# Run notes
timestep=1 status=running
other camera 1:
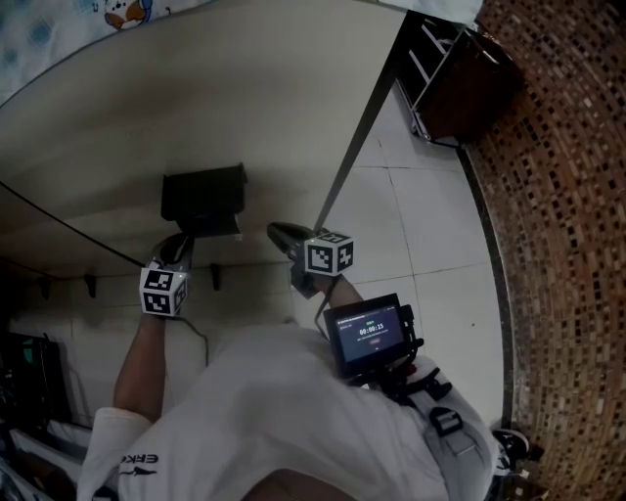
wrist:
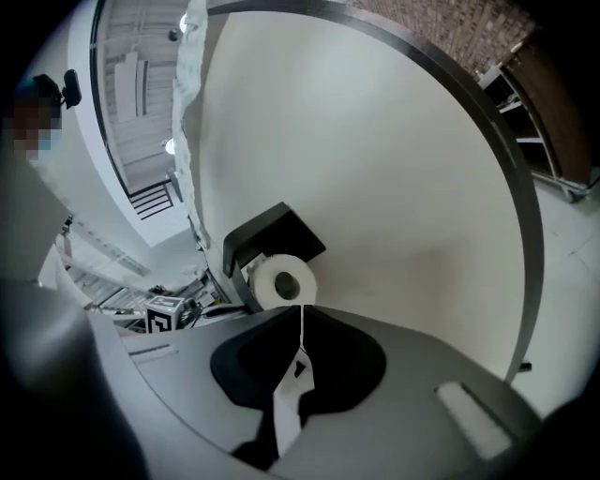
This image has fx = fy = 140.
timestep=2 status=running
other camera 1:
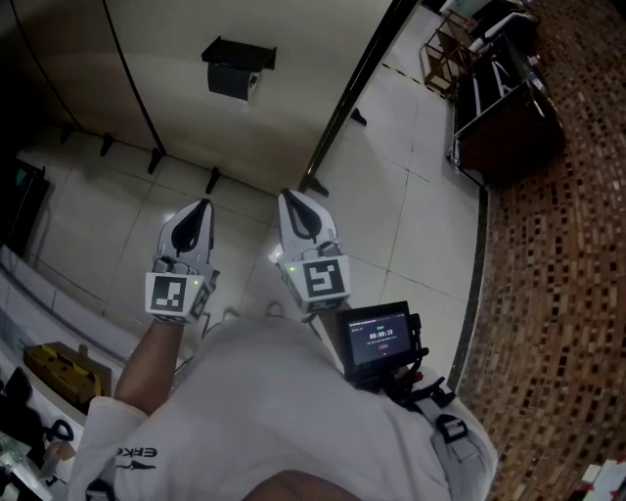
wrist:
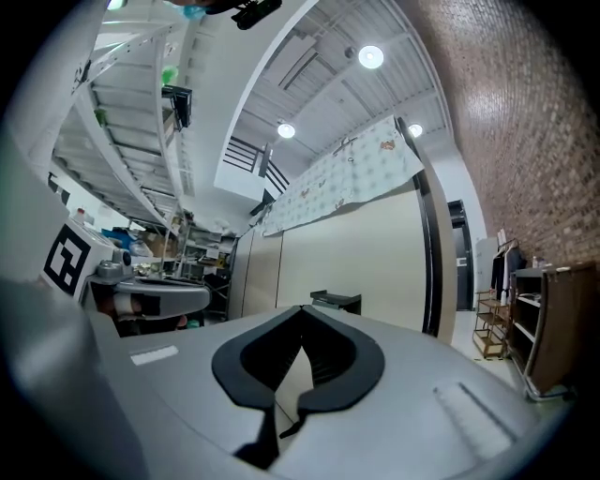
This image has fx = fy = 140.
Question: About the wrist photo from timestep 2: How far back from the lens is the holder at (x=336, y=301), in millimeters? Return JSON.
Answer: {"result_mm": 439}

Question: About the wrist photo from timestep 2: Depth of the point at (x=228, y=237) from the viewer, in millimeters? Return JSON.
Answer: {"result_mm": 3361}

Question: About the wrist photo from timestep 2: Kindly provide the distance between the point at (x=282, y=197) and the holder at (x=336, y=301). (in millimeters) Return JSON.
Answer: {"result_mm": 1001}

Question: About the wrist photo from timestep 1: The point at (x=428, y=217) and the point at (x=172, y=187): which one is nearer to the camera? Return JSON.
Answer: {"result": "point at (x=428, y=217)"}

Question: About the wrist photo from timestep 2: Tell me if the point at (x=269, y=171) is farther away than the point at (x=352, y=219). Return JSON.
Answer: {"result": true}

